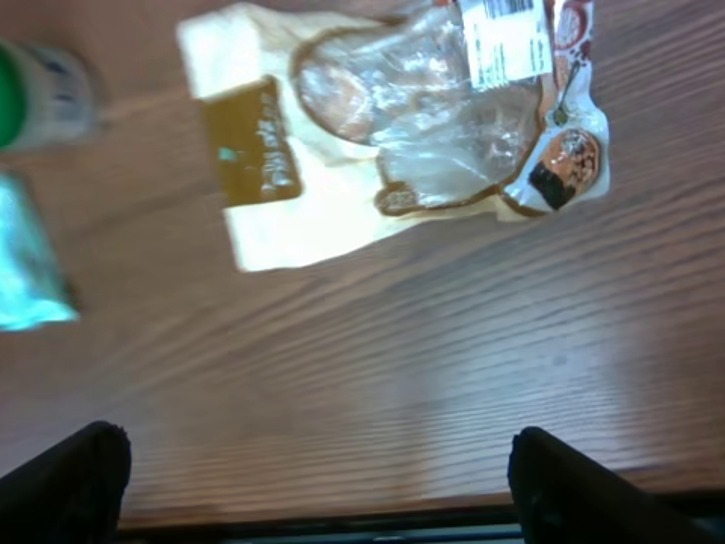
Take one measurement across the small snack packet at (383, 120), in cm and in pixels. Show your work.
Physical size: about 21.7 cm
Opposite edges: (211, 142), (588, 96)
Size in pixels = sqrt((588 - 211)^2 + (142 - 96)^2) = 380 px
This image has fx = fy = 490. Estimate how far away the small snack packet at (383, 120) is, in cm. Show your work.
Distance from the camera = focal length * physical size / size in pixels = 490 * 21.7 / 380 = 28.0 cm
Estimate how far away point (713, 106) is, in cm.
25.5
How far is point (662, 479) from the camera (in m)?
0.32
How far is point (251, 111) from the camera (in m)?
0.30
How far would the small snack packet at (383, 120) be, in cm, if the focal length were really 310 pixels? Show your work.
Distance from the camera = focal length * physical size / size in pixels = 310 * 21.7 / 380 = 17.7 cm
